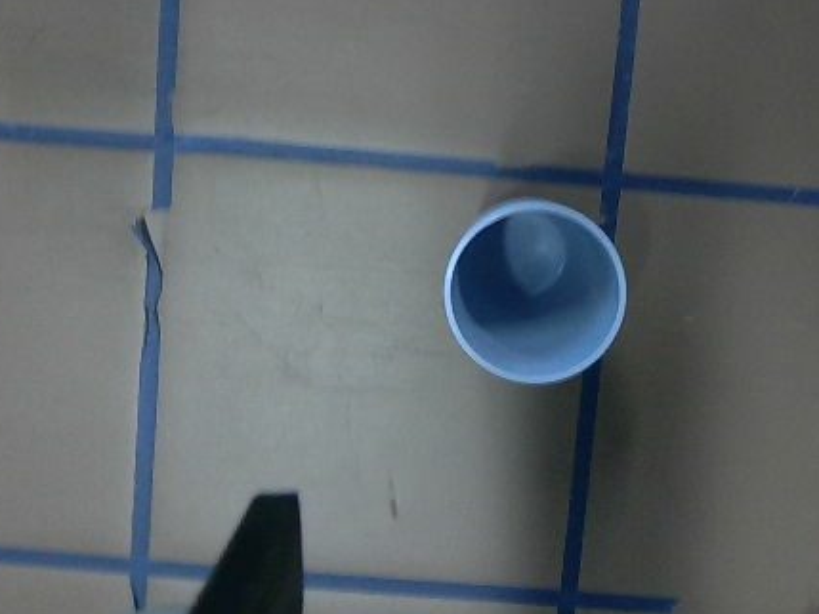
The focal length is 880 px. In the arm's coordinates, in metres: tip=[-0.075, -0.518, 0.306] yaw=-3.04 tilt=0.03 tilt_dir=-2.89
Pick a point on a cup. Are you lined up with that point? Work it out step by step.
Cup: pixel (535, 281)
Spot straight below the gripper: (501, 242)
Error right in the image ≈ 0.019 m
Error up in the image ≈ -0.023 m
Image right, in the arm's axes = (cos(yaw), sin(yaw)) = (cos(-3.04), sin(-3.04)) = (-0.995, -0.101)
Image up, in the arm's axes = (-sin(yaw), cos(yaw)) = (0.101, -0.995)
Move = error right × image right + error up × image up = 0.019 × (-0.995, -0.101) + (-0.023) × (0.101, -0.995) = (-0.021, 0.021) m
New position = tip + move = (-0.075, -0.518) + (-0.021, 0.021) = (-0.096, -0.497) m
Length of the move = √((-0.021)² + 0.021²) = 0.030 m
Lined up (within 0.02 m)? 0.030 ≥ 0.02, so no
